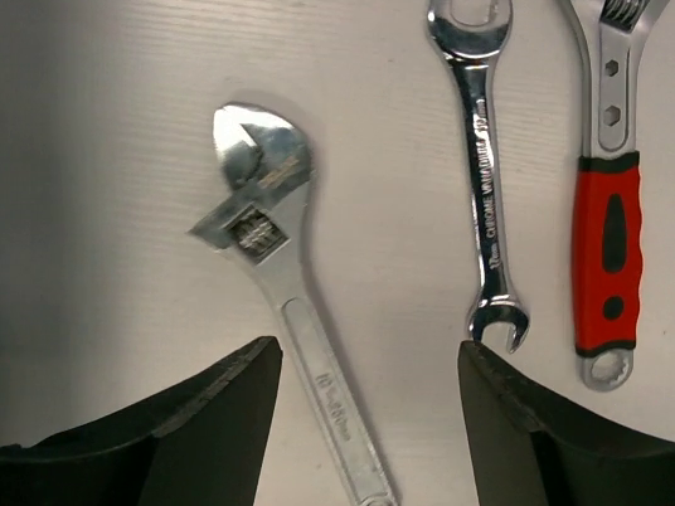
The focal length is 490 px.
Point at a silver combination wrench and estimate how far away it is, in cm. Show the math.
Position in the image: (481, 171)
Endpoints: (470, 22), (485, 328)
Span in the image = sqrt((485 - 470)**2 + (328 - 22)**2) = 306 px
True span ~ 14.5 cm
Depth = focal length * true span / span in the image = 490 * 14.5 / 306 = 23.2 cm
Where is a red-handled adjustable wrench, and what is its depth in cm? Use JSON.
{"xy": [607, 234], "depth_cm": 24.0}
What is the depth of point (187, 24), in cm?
19.6
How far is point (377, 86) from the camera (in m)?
0.215
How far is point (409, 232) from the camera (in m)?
0.240
